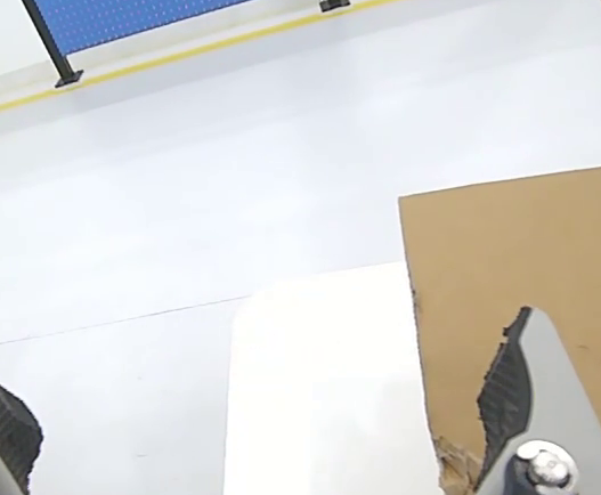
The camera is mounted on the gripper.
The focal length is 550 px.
Input: From the camera, how far is pixel (x=87, y=100)?
Output: 2.58 metres
Input: What is the distance between pixel (x=454, y=31) and pixel (x=257, y=367), measured point to point?
Output: 2.18 metres
Input: What's the distance to pixel (x=454, y=31) from the camera position?
Output: 2.27 metres
Input: What's nearer the camera in this picture, pixel (x=376, y=131) or pixel (x=257, y=367)?
Output: pixel (x=257, y=367)
Input: Quick sanity check: pixel (x=323, y=83) more than 1.5 metres out from the camera? (yes/no)
Output: yes
Input: Can you tell if pixel (x=229, y=455) is closer to the camera than pixel (x=170, y=405)? (yes/no)
Output: yes
